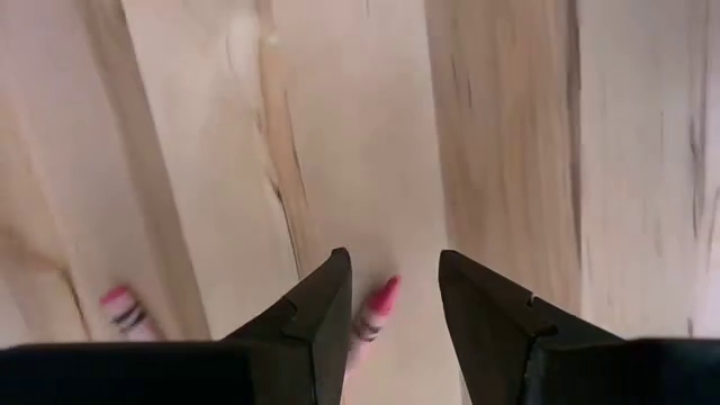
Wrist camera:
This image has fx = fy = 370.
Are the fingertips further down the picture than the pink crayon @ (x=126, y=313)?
No.
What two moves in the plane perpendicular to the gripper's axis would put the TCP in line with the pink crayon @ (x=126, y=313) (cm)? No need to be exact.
You'd move 10 cm left and 3 cm down.
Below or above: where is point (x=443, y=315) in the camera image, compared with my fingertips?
In the camera image, point (x=443, y=315) is below the fingertips.
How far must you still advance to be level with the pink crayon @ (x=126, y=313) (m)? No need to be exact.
Around 0.01 m forward.
